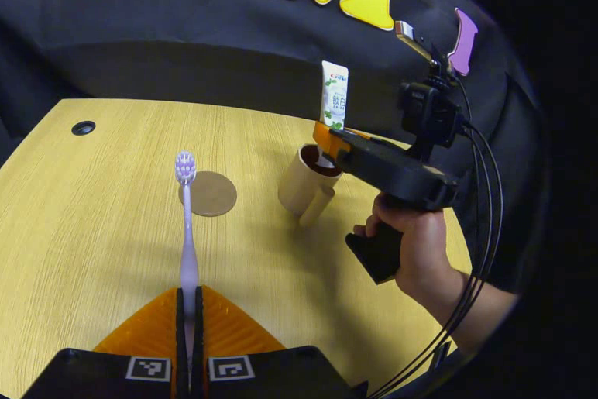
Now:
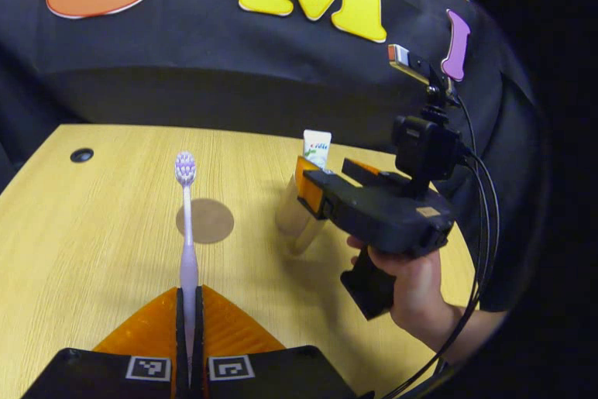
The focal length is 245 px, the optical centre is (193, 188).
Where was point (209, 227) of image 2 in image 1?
[212, 201]
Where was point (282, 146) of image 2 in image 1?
[285, 121]
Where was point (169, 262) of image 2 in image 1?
[170, 238]
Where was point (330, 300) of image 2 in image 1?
[331, 271]
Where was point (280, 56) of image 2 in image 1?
[287, 36]
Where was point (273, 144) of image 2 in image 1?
[277, 119]
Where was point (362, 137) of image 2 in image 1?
[366, 120]
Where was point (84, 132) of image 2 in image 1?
[85, 106]
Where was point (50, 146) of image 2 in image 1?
[51, 120]
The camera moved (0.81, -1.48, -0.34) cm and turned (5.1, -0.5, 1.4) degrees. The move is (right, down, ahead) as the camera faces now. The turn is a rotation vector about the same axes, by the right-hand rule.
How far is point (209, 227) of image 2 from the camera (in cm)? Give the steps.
Same point in image 1: (212, 201)
Lens distortion: small
Corrected for the turn = (212, 201) rotated by (-5.1, 0.5, -1.4) degrees = (215, 223)
Parallax in x = 215 - 209 = 6 px, too small to triangulate
Estimated depth ≈ 36.2 cm
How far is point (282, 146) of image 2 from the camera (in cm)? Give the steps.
Same point in image 1: (285, 121)
Lens distortion: too large to triangulate
Estimated depth ≈ 54.9 cm
